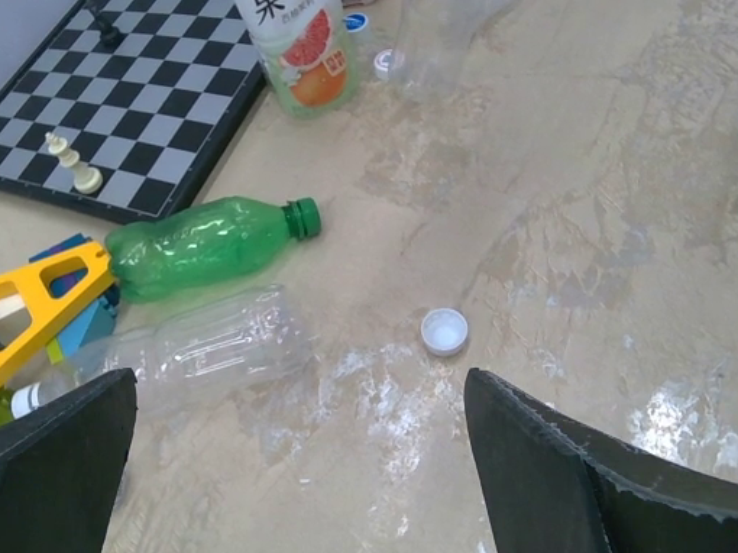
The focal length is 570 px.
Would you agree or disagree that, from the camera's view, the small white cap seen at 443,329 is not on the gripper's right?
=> disagree
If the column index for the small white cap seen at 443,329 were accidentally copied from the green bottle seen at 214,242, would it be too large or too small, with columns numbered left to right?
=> too small
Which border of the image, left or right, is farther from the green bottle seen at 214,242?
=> right
